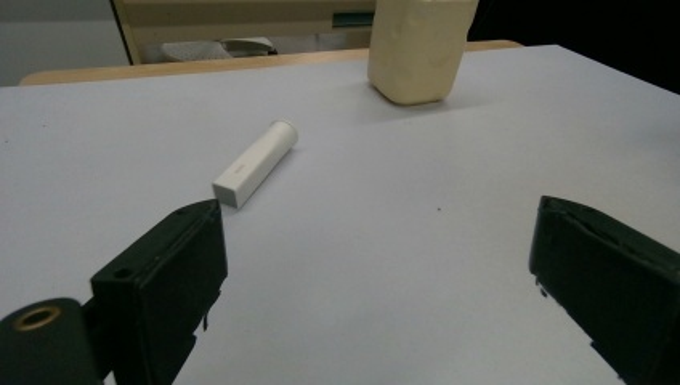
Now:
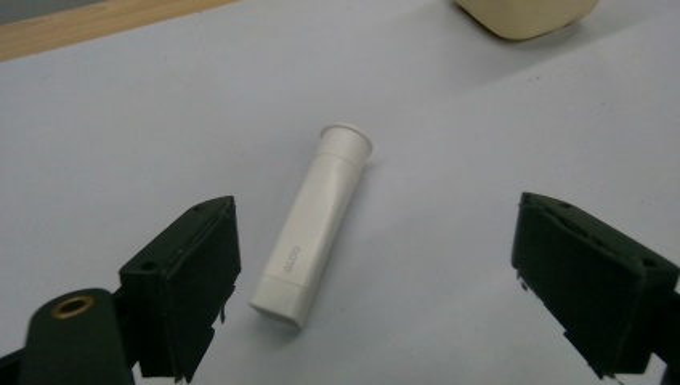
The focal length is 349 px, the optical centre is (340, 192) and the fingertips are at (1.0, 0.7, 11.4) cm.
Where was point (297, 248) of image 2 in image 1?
[243, 165]
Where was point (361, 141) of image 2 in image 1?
[292, 131]
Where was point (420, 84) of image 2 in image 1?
[338, 119]
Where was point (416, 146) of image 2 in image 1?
[327, 145]
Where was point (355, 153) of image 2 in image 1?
[287, 135]
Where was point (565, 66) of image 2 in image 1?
[428, 119]
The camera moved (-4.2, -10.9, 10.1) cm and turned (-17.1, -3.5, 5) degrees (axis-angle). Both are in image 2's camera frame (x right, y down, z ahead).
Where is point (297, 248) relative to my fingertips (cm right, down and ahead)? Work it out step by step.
In image 1: (243, 165)
Lens distortion: small
Corrected for the turn = (243, 165) rotated by (17.1, 3.5, -5) degrees = (253, 64)
Parallax in y = 64 - 248 = -184 px
Pixels from centre = 64 - 192 = -128 px
Depth = (focal length * move down - pixels from centre * move ahead) / parallax = (349 * (-10.9) - (-128) * 10.1) / (-184) = (-3804.1 - (-1292.8)) / (-184) = -2511.3 / (-184) = 13.6 cm
Right of the camera = (x - centre x) * depth / focal length = (297 - 340) * 13.6 / 349 = -1.7 cm
Down from the camera = (y - centre y) * depth / focal length = (248 - 192) * 13.6 / 349 = 2.2 cm
From the fingertips = (right, down, depth) - fingertips = (-1.7, 2.2, 13.6) - (1.0, 0.7, 11.4) = (-2.7, 1.5, 2.2) cm
Between the fingers? no
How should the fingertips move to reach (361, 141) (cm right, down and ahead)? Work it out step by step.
In image 1: (292, 131)
Lens distortion: small
Corrected for the turn = (292, 131) rotated by (17.1, 3.5, -5) degrees = (299, 19)
Parallax in y = 19 - 141 = -122 px
Pixels from centre = 19 - 192 = -173 px
Depth = (focal length * move down - pixels from centre * move ahead) / parallax = (349 * (-10.9) - (-173) * 10.1) / (-122) = (-3804.1 - (-1747.3)) / (-122) = -2056.8 / (-122) = 16.9 cm
Right of the camera = (x - centre x) * depth / focal length = (361 - 340) * 16.9 / 349 = 1.0 cm
Down from the camera = (y - centre y) * depth / focal length = (141 - 192) * 16.9 / 349 = -2.5 cm
From the fingertips = (right, down, depth) - fingertips = (1.0, -2.5, 16.9) - (1.0, 0.7, 11.4) = (0.0, -3.2, 5.5) cm
Between the fingers? no
